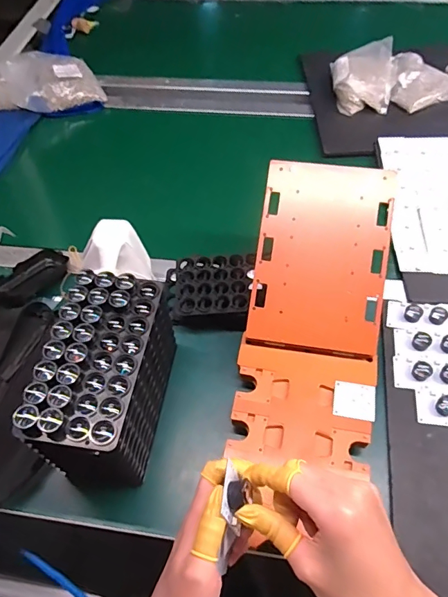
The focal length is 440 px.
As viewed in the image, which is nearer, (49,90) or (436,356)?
(436,356)

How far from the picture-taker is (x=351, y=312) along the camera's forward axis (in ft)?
1.758

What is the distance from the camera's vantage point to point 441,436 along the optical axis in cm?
50.4

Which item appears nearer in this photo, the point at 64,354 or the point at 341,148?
the point at 64,354

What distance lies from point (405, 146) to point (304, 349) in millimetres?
478

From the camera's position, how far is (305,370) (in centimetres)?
53.4

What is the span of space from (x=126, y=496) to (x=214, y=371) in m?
0.190

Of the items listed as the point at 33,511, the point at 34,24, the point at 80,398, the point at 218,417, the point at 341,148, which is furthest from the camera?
the point at 34,24

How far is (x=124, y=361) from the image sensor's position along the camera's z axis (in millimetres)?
442

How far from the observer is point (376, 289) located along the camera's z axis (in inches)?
21.21

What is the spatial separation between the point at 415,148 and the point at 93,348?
0.668 metres

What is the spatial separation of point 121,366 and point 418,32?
1291mm

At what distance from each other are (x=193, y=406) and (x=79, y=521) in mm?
187

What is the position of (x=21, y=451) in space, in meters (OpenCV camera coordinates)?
(-0.239, 0.181, 0.502)

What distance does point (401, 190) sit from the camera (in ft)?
2.477

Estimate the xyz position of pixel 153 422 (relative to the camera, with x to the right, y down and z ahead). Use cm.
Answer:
(-8.5, 15.0, 51.5)

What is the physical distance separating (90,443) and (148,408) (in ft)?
0.370

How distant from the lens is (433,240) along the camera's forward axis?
688 mm

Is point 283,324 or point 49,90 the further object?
point 49,90

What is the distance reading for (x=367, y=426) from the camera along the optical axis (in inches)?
19.26

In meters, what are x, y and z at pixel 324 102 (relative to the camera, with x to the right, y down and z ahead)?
(0.203, -0.393, 0.920)

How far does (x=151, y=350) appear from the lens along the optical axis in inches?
19.04

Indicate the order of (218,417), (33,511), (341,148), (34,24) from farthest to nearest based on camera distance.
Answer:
(34,24) → (341,148) → (218,417) → (33,511)
